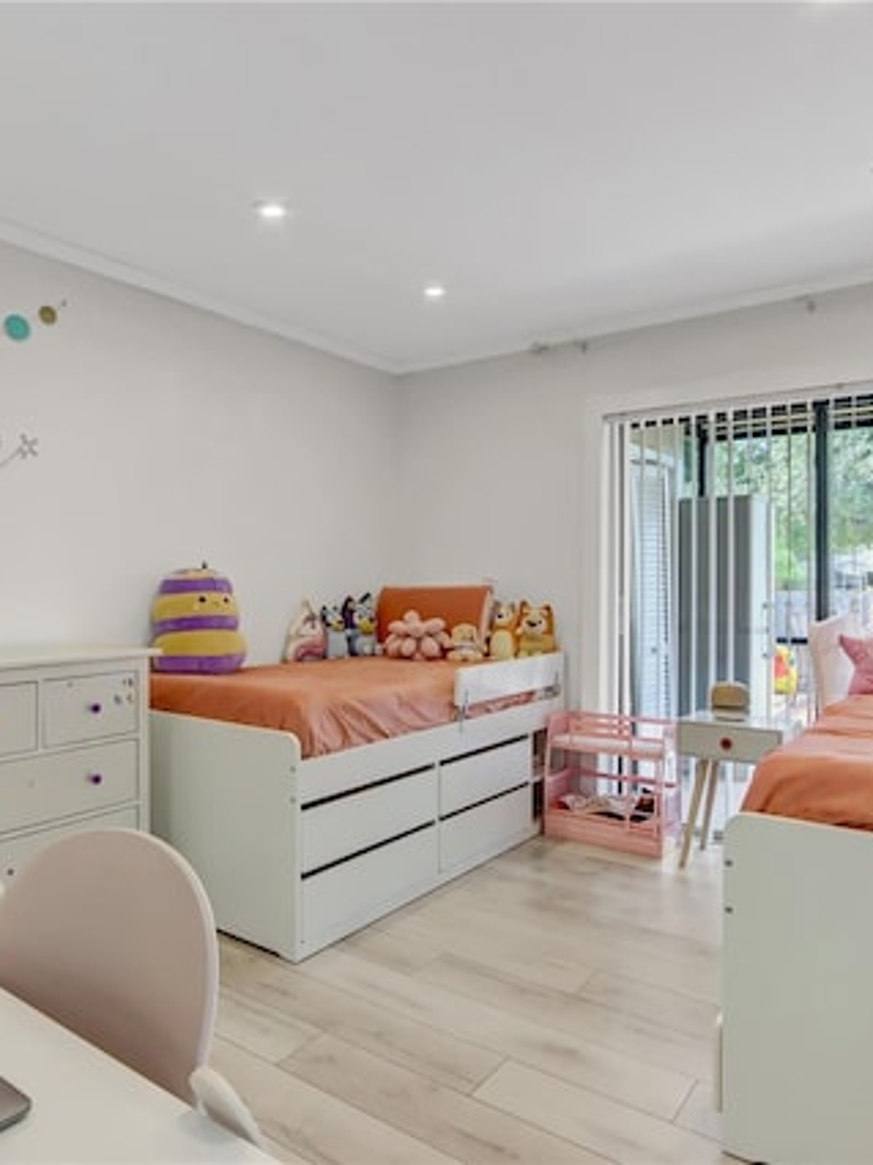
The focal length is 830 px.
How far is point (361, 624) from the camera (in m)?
4.168
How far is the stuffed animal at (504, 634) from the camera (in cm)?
393.8
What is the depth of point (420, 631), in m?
3.893
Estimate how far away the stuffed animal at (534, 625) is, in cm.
394.5
